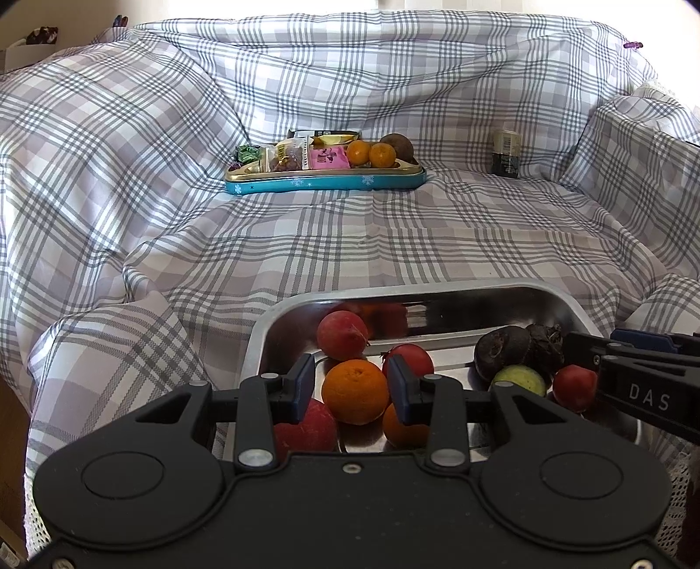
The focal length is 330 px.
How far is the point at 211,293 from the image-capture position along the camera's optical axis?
25.2cm

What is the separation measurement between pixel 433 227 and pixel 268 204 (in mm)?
204

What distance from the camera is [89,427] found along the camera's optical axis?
3.76 inches

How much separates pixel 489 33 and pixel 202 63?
1.847 feet

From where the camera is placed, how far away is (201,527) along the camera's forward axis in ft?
0.129

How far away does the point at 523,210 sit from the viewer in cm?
41.6

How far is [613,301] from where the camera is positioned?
0.245m

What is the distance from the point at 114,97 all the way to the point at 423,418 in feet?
1.686

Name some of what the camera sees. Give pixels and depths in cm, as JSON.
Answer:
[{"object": "orange", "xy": [355, 392], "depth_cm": 17.6}, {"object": "steel tray", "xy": [263, 333], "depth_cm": 21.7}, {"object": "small dark bottle", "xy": [506, 153], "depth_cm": 52.9}, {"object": "teal tin tray", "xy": [324, 184], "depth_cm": 43.2}]

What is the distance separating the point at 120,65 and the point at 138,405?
53.4 cm

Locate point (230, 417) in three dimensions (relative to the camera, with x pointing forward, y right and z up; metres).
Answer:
(0.090, -0.038, -0.041)

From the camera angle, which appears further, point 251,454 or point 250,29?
point 250,29

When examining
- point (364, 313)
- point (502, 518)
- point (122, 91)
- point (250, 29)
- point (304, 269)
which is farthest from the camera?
point (250, 29)

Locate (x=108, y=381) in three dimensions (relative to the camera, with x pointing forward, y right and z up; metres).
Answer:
(0.118, -0.116, -0.045)

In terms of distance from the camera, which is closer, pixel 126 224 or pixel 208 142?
pixel 126 224

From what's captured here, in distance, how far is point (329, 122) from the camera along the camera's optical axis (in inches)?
22.22

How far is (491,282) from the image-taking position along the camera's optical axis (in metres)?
0.248

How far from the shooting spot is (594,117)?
17.49 inches
